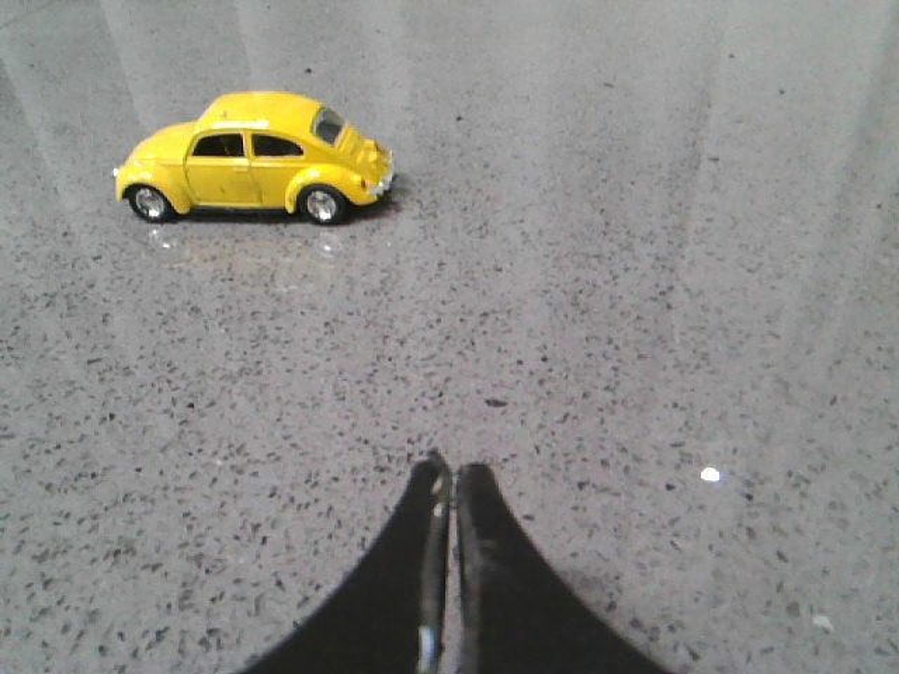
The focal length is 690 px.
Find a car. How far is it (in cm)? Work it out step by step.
Position in the image: (267, 150)
Edge pixels: (130, 156), (392, 158)
Span in pixels = √((392 - 130)² + (158 - 156)²) = 262 px
Physical span ≈ 10.2 cm
Depth = focal length × physical span / span in pixels = 690 × 10.2 / 262 = 26.9 cm
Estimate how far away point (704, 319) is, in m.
0.216
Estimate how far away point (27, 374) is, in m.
0.206
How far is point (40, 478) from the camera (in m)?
0.175
